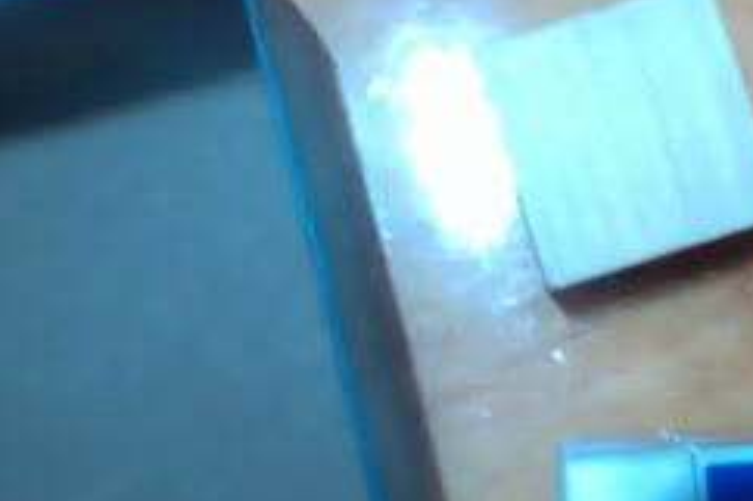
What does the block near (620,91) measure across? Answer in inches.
1.9 in

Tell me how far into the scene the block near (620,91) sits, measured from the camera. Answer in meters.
The depth is 0.271 m.

